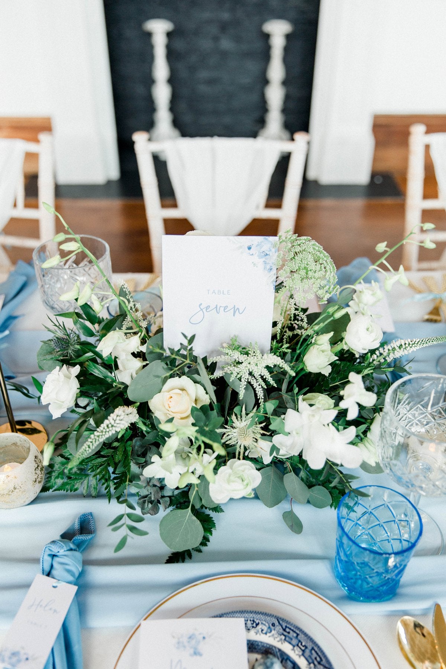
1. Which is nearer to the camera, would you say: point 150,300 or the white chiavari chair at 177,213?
Point 150,300
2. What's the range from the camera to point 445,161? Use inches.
72.0 inches
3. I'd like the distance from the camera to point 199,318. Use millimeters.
1079 millimeters
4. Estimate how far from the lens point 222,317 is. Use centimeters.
108.0 centimeters
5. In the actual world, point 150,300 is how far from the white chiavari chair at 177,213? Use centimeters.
53.0 centimeters
